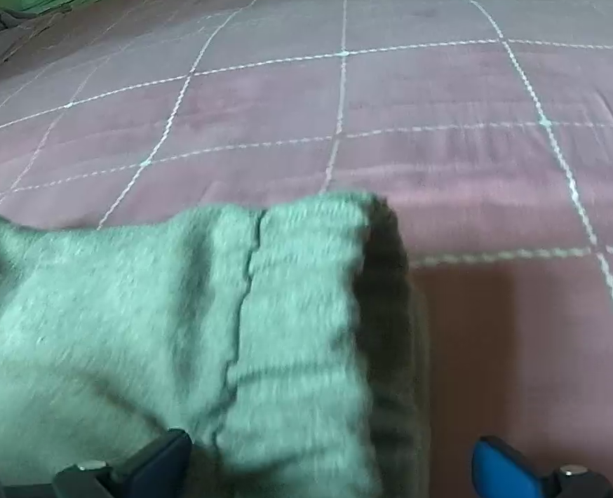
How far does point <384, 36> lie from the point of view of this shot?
approximately 19.6 in
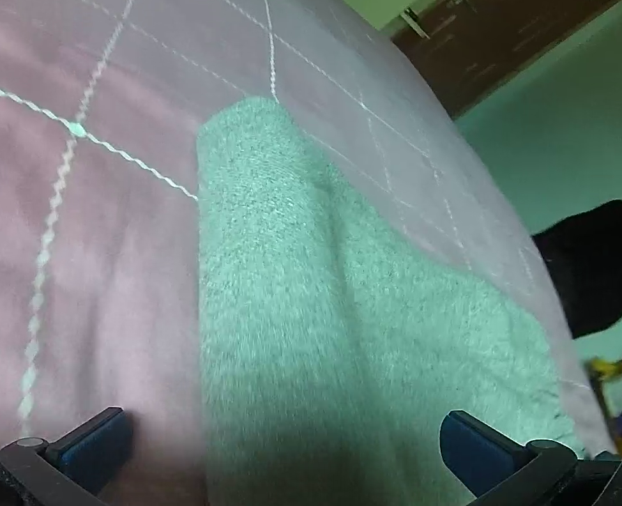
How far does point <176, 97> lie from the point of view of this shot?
approximately 12.3 in
